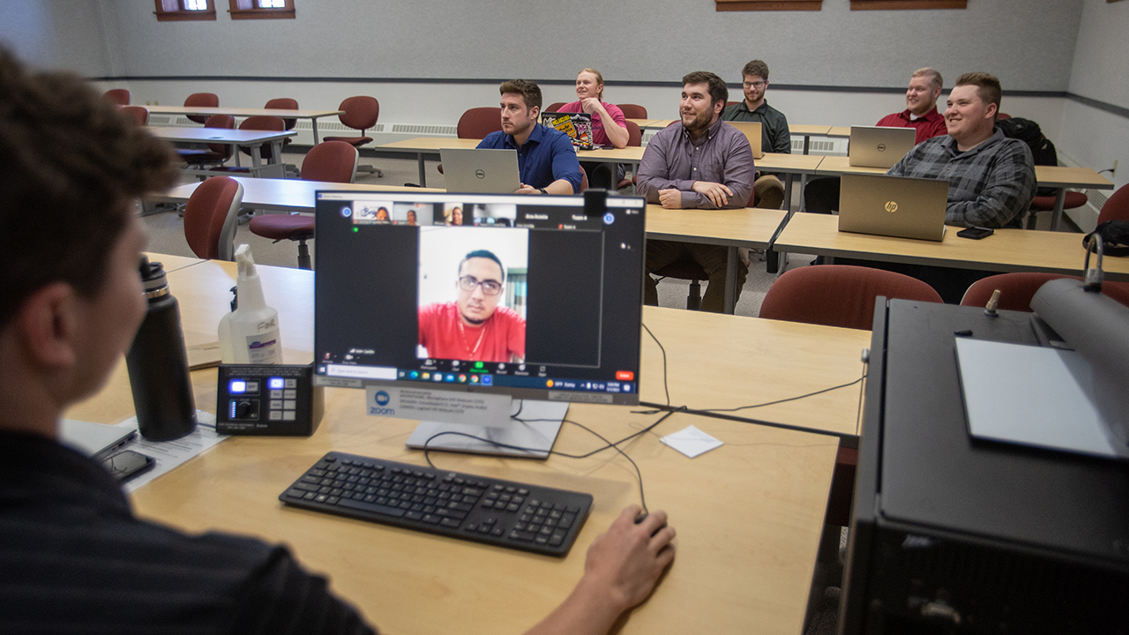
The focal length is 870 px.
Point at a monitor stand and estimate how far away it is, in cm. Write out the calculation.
Pixel: (499, 432)
Edges: (407, 443), (564, 421)
Span in pixels = √((564 - 407)² + (443 - 421)²) = 159 px
True span ≈ 24.9 cm
Depth = focal length · true span / span in pixels = 870 · 24.9 / 159 = 136.2 cm
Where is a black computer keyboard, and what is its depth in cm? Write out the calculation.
Pixel: (442, 502)
Edges: (295, 481), (581, 525)
Span in pixels = √((581 - 295)² + (525 - 481)²) = 289 px
True span ≈ 39.6 cm
Depth = focal length · true span / span in pixels = 870 · 39.6 / 289 = 119.2 cm
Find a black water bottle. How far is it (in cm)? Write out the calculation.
Pixel: (161, 362)
Edges: (148, 259), (166, 440)
Span in pixels = √((166 - 148)² + (440 - 259)²) = 182 px
True span ≈ 28.0 cm
Depth = focal length · true span / span in pixels = 870 · 28.0 / 182 = 133.8 cm
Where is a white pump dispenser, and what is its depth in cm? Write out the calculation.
Pixel: (250, 320)
Edges: (245, 245), (252, 362)
Span in pixels = √((252 - 245)² + (362 - 245)²) = 117 px
True span ≈ 19.8 cm
Depth = focal length · true span / span in pixels = 870 · 19.8 / 117 = 147.2 cm
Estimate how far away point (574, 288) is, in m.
1.252
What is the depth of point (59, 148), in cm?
63.1
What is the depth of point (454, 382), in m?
1.284
